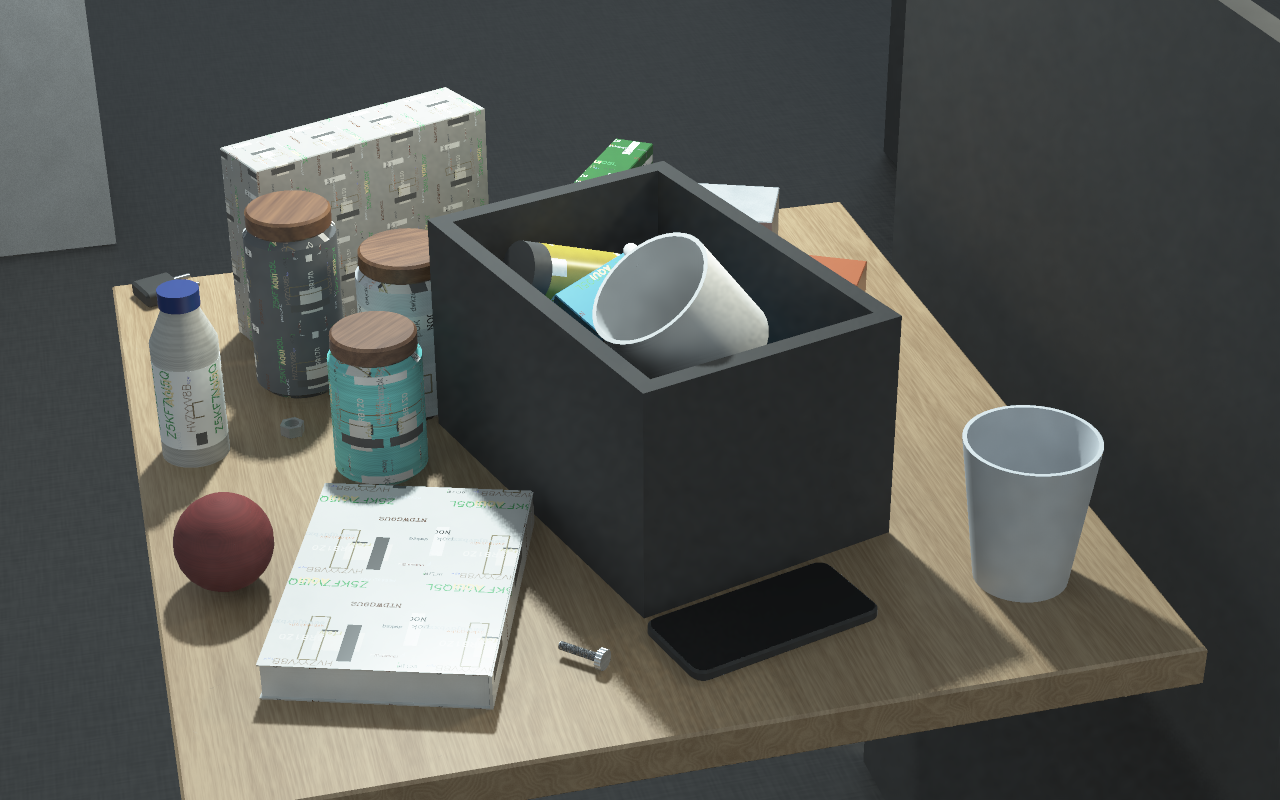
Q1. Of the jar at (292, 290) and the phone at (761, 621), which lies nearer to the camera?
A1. phone

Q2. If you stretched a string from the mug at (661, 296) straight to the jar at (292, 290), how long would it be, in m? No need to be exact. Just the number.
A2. 0.3

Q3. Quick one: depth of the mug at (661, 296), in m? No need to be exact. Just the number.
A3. 1.5

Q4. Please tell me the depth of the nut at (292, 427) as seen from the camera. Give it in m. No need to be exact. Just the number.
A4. 1.7

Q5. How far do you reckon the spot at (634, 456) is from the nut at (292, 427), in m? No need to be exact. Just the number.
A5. 0.4

